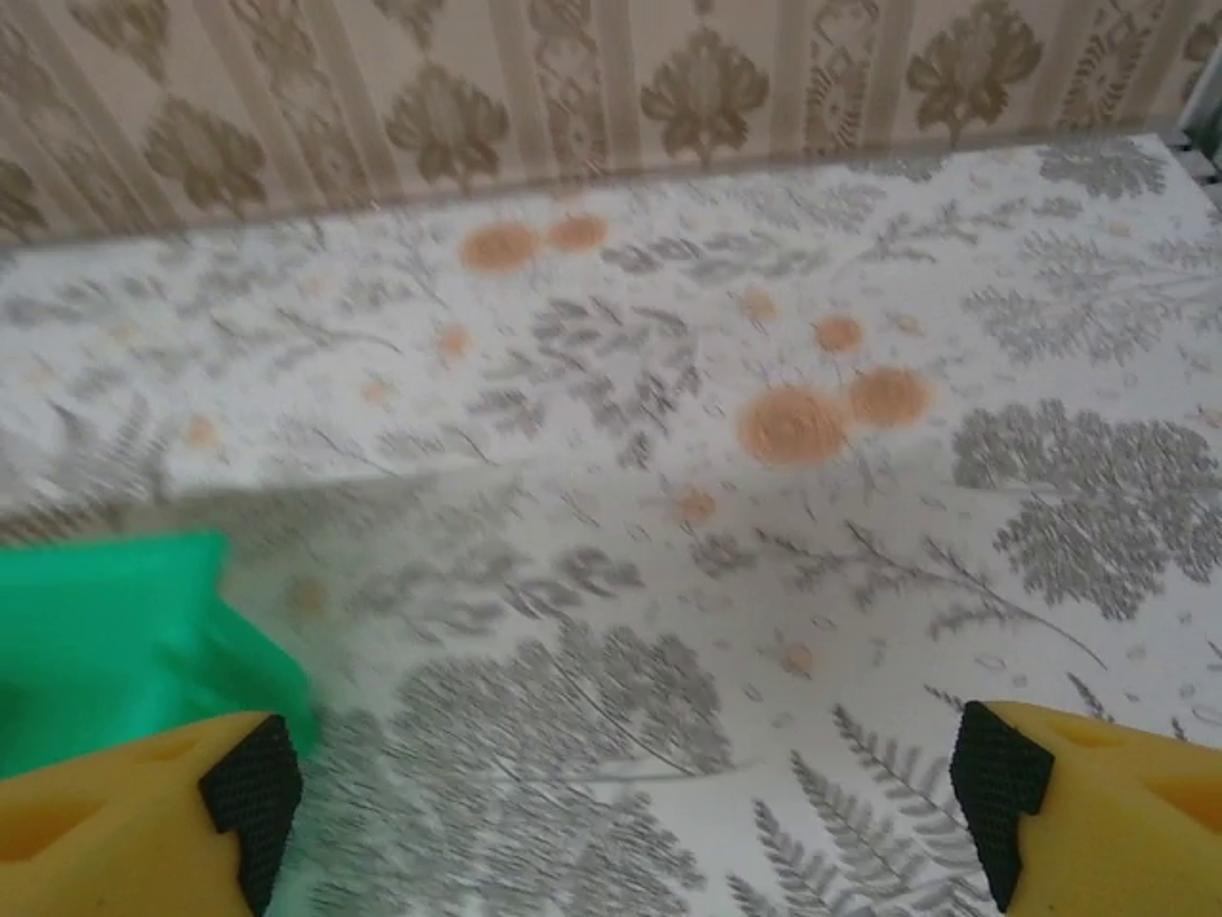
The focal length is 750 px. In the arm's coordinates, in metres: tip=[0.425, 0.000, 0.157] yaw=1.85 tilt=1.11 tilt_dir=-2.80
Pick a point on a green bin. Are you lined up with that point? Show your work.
Green bin: pixel (115, 631)
Where the gripper would land, going straight down: (682, 900)
Offset right in the picture: about -0.165 m
Offset up in the picture: about 0.068 m
Picture right, in the arm's axes = (cos(yaw), sin(yaw)) = (cos(1.85), sin(1.85)) = (-0.276, 0.961)
Picture up, in the arm's axes = (-sin(yaw), cos(yaw)) = (-0.961, -0.276)
Move = offset right * picture right + offset up * picture up = -0.165 * (-0.276, 0.961) + 0.068 * (-0.961, -0.276) = (-0.020, -0.177) m
Target = tip + move = (0.425, 0.000) + (-0.020, -0.177) = (0.405, -0.177) m
Length of the move = sqrt((-0.020)^2 + (-0.177)^2) = 0.178 m
Lined up (within 0.02 m)? 0.178 >= 0.02, so no
